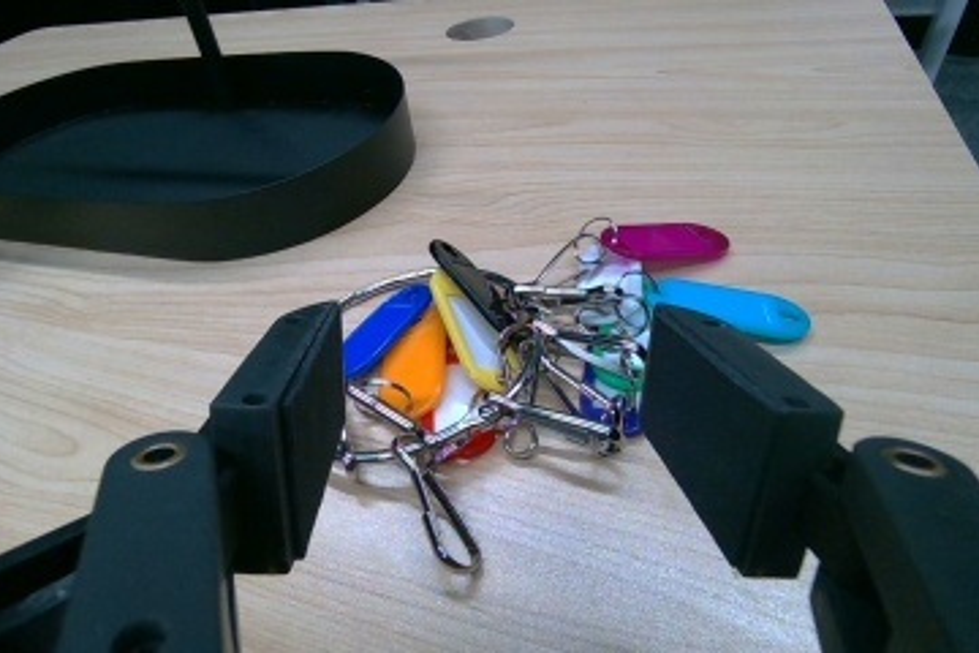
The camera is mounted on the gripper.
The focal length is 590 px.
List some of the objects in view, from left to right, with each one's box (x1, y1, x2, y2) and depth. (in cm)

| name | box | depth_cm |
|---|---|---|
| bunch of keychains | [340, 218, 810, 571] | 18.1 |
| black plastic object | [430, 239, 511, 332] | 18.6 |
| black plastic object | [639, 305, 843, 577] | 9.1 |

